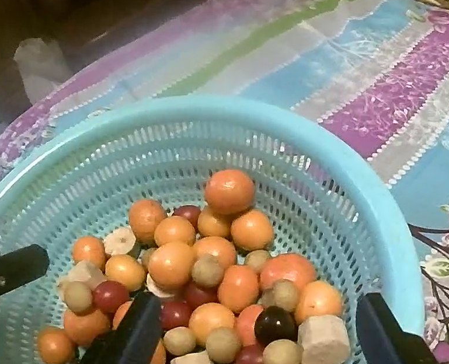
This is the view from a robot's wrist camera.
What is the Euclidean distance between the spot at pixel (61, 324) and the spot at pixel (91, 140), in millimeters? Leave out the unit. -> 179
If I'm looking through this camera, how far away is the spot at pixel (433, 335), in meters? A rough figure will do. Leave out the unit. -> 0.22
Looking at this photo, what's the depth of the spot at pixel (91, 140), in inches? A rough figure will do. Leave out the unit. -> 13
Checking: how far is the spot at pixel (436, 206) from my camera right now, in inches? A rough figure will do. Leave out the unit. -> 12
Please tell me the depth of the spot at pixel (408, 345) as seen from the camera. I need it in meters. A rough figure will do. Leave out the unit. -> 0.08
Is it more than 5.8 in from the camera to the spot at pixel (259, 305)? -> Yep
